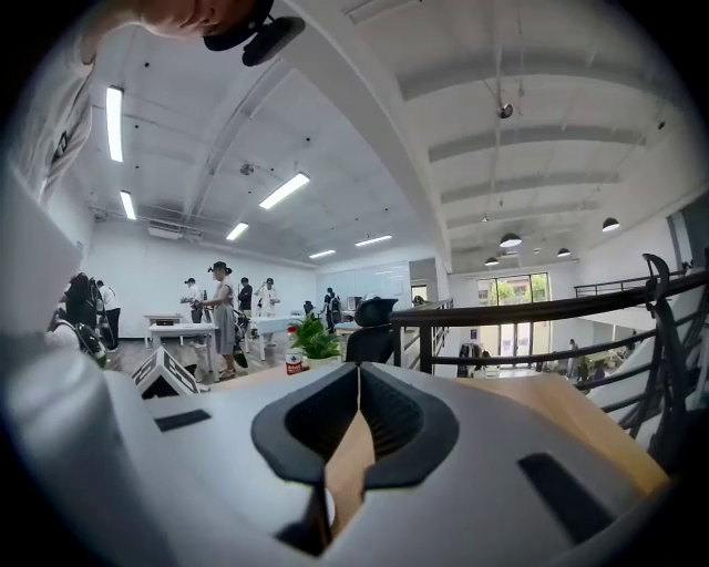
| the spot at pixel (319, 294) camera depth | 6.57 m |
| depth at the spot at pixel (507, 334) | 5.90 m |
| front-most of the spot at pixel (506, 220), the spot at pixel (481, 276) | the spot at pixel (506, 220) |
| the spot at pixel (254, 206) camera range | 3.91 m |
| distance from camera to the spot at pixel (318, 212) | 4.64 m |
| dist the spot at pixel (254, 206) to the spot at pixel (318, 212) | 1.82 m |
| the spot at pixel (449, 216) depth estimate | 4.86 m |
